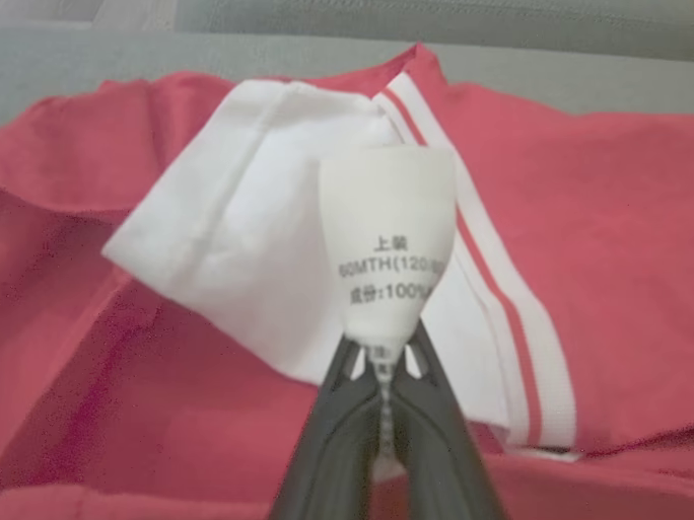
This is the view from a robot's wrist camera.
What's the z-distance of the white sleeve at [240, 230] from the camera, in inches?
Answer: roughly 5.1 in
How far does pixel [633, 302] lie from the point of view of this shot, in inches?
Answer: roughly 5.7 in
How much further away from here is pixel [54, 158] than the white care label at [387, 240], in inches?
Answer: roughly 2.2 in
